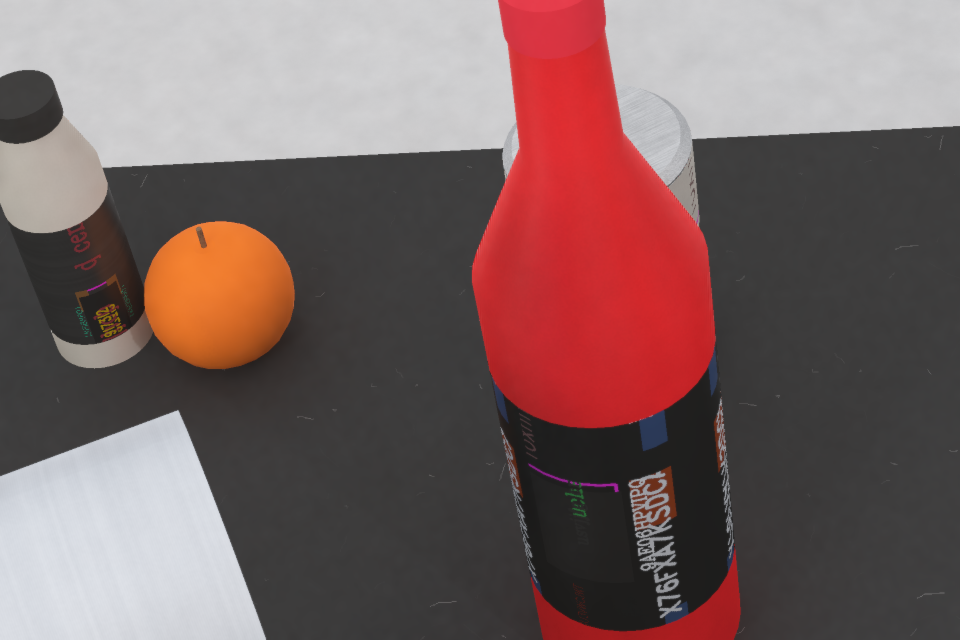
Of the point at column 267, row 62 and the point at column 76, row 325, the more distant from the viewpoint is the point at column 267, row 62.
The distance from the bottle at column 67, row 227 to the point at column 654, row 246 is 323 mm.
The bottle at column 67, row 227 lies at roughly 931 mm from the camera.
